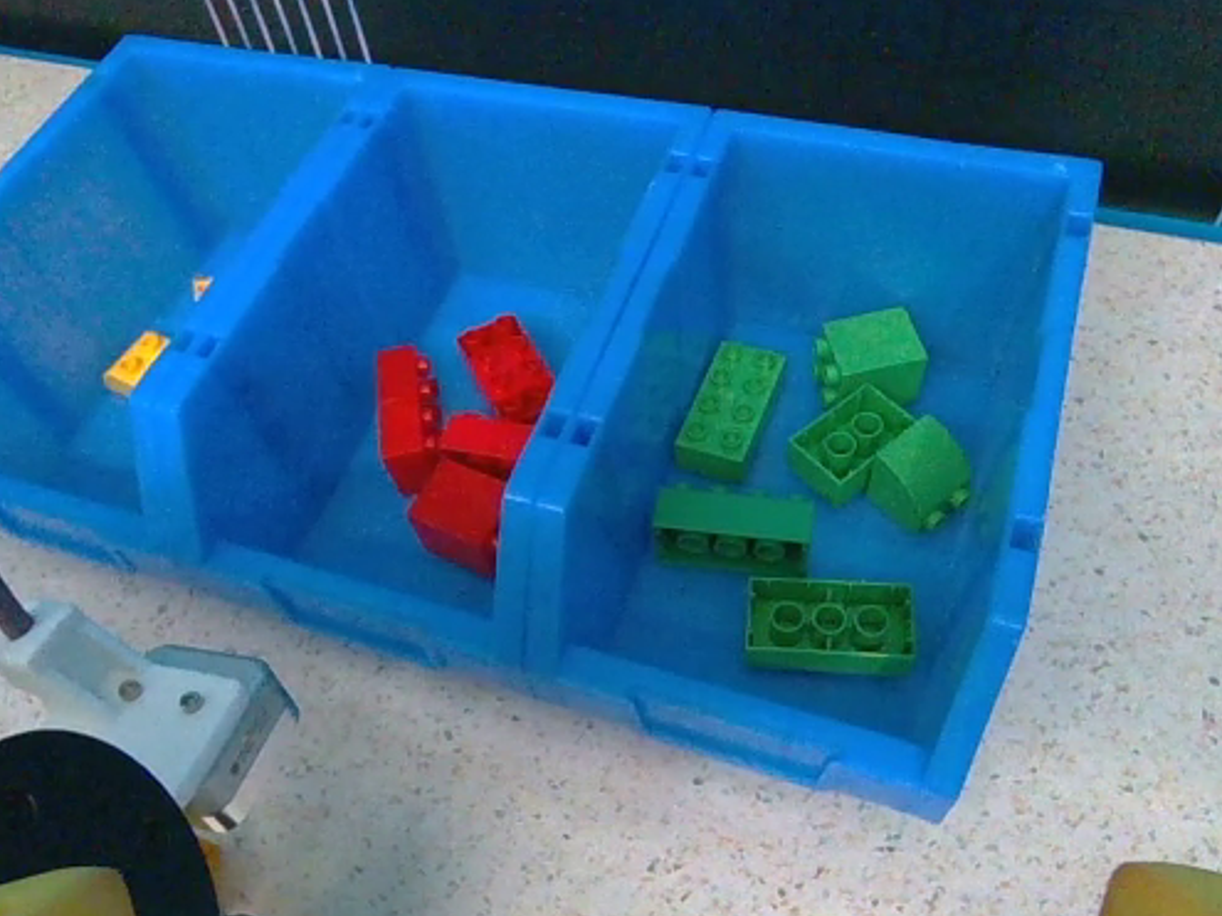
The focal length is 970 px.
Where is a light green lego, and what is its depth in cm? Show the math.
Location: (872, 349)
Edge pixels: (815, 358), (926, 354)
Apparent size = √((926 − 815)² + (358 − 354)²) = 111 px
Actual size ≈ 4.8 cm
Depth = focal length × actual size ÷ apparent size = 970 × 4.8 ÷ 111 = 41.9 cm
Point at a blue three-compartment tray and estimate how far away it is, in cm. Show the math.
Location: (361, 208)
Edge pixels: (414, 657), (507, 85)
Apparent size = √((507 − 414)² + (657 − 85)²) = 580 px
Actual size ≈ 25.0 cm
Depth = focal length × actual size ÷ apparent size = 970 × 25.0 ÷ 580 = 41.8 cm
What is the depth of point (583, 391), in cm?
33.1
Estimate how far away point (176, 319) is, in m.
0.53
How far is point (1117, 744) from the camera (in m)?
0.36
